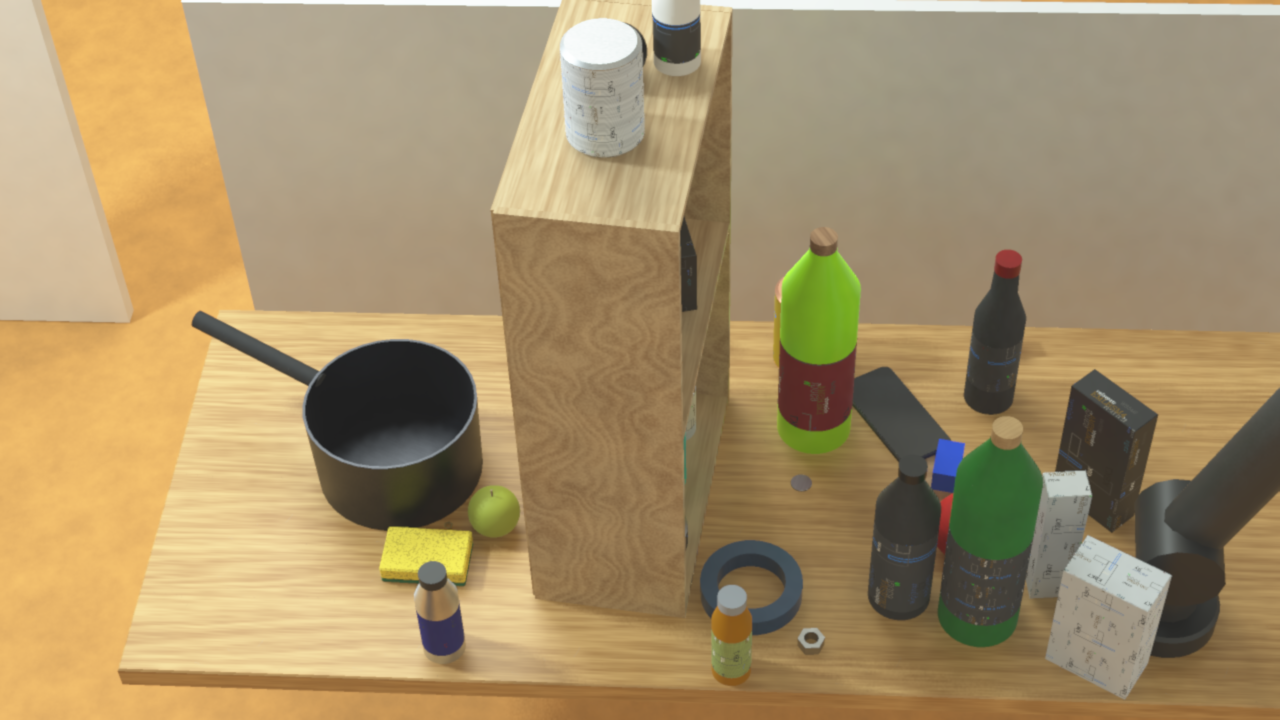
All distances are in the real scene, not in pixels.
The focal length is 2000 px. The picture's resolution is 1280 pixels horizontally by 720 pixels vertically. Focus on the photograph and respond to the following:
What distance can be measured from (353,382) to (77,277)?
1.131 m

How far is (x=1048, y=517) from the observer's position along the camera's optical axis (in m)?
2.111

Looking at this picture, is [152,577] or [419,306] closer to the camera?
[152,577]

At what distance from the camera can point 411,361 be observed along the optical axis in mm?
2377

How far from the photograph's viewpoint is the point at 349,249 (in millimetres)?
2688

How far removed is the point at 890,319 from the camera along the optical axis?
2727 millimetres

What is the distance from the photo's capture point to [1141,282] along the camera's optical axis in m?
2.650

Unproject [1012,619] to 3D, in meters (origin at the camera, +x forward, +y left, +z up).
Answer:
(2.156, -0.401, -0.280)

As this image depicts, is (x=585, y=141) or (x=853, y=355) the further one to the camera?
(x=853, y=355)

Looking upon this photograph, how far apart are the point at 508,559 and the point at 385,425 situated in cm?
25.7

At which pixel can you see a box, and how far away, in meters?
(1057,530), 2.127 meters

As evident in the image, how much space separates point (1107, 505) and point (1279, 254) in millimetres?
550

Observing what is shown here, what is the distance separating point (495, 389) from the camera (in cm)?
245.3

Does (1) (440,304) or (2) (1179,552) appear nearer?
(2) (1179,552)

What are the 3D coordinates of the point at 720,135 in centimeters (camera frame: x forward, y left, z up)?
(212.4, -8.5, 23.8)

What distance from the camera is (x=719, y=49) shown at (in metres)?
1.965

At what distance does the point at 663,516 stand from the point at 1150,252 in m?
0.882

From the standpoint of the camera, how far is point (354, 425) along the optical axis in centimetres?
241.3
